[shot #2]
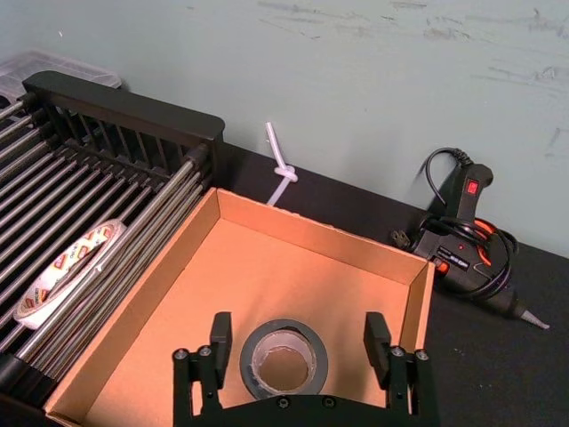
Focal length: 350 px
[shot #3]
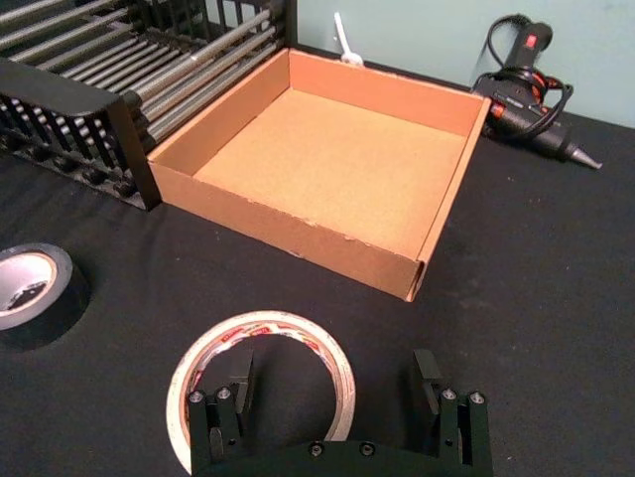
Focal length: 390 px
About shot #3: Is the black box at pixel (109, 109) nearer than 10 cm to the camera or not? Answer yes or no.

No.

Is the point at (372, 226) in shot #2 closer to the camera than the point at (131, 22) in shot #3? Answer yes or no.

Yes.

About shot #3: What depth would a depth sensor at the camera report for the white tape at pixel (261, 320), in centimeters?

22.5 cm.

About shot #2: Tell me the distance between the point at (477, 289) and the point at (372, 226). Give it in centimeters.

10.9 cm.

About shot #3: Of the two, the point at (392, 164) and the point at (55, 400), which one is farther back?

The point at (392, 164).

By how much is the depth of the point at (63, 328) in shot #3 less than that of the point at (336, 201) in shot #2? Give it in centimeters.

14.7 cm.

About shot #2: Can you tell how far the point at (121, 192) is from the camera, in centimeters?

35.8 cm.

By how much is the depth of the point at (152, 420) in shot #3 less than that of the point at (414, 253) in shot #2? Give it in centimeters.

9.2 cm.

